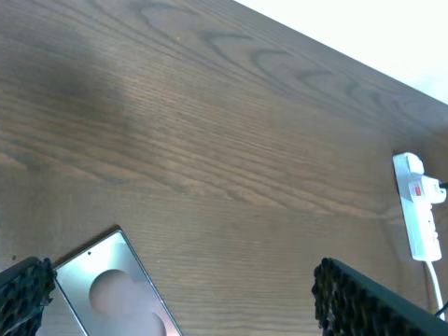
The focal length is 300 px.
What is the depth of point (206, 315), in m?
0.346
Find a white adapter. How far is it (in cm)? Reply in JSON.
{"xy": [421, 192], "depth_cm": 54.1}
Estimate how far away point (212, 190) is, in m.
0.395
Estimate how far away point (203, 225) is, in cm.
37.5
